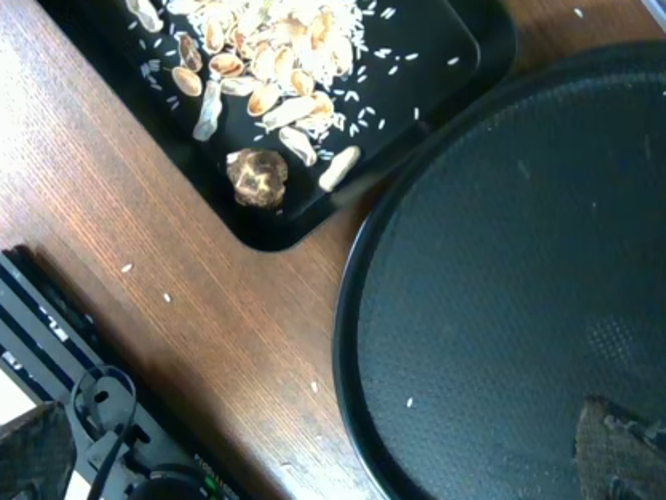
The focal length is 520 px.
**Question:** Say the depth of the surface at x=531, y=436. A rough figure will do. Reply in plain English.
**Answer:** 35 cm.

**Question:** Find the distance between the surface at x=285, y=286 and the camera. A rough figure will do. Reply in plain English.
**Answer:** Roughly 34 cm from the viewpoint.

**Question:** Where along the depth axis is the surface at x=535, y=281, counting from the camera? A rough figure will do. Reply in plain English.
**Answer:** Approximately 33 cm.

